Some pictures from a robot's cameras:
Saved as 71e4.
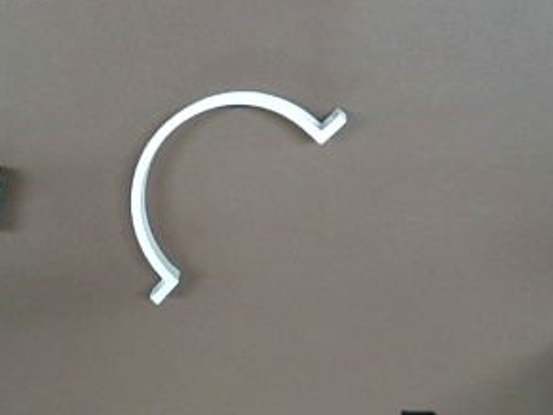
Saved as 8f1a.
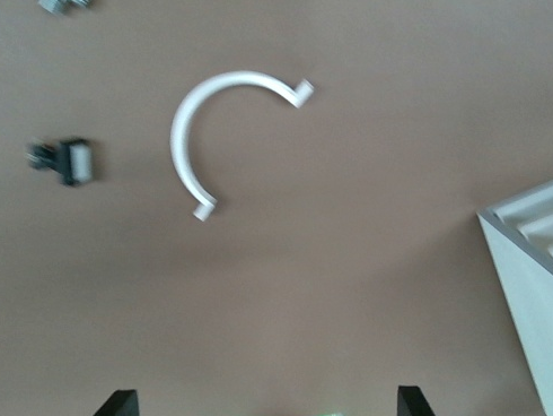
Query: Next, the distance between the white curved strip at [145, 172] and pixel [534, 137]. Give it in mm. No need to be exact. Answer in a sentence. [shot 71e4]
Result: Measured in 3D, the distance from the white curved strip at [145, 172] to pixel [534, 137] is 289 millimeters.
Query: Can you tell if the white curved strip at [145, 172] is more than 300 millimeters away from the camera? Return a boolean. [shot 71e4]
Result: true
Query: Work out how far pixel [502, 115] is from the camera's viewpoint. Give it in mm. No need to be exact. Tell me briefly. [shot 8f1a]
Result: Judging by eye, pixel [502, 115] is 489 millimeters from the camera.
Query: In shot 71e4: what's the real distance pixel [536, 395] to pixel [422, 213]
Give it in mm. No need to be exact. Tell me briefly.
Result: Between pixel [536, 395] and pixel [422, 213], the distance is 175 millimeters.
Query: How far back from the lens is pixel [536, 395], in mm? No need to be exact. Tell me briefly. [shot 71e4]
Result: In camera coordinates, pixel [536, 395] has a depth of 603 millimeters.
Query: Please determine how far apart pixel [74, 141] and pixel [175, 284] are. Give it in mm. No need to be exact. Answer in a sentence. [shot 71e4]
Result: The real-world distance between pixel [74, 141] and pixel [175, 284] is approximately 130 millimeters.
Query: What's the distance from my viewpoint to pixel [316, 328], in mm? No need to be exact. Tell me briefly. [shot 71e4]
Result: The image puts pixel [316, 328] at a depth of 581 millimeters.
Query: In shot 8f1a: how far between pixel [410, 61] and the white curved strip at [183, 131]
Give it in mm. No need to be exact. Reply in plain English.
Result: Straight-line distance, pixel [410, 61] to the white curved strip at [183, 131]: 259 millimeters.
